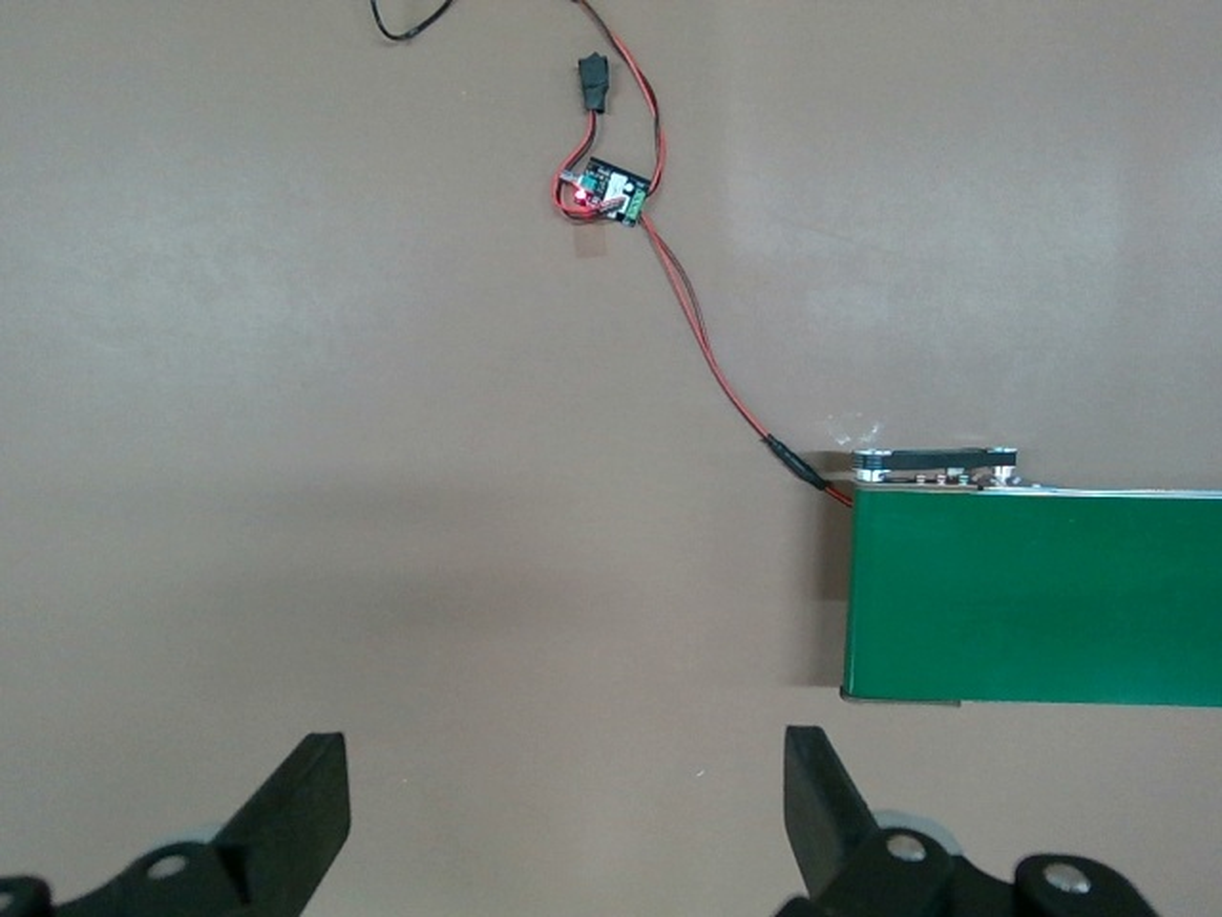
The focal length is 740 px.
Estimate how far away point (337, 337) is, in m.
0.575
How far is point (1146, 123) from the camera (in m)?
0.521
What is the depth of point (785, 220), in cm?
54.5
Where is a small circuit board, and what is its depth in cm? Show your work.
Pixel: (608, 190)
Edges: (580, 177), (642, 205)
Apparent size = sqrt((642 - 580)^2 + (205 - 177)^2) = 68 px
Physical size: about 5.0 cm
Distance = focal length * physical size / apparent size = 740 * 5.0 / 68 = 54.4 cm
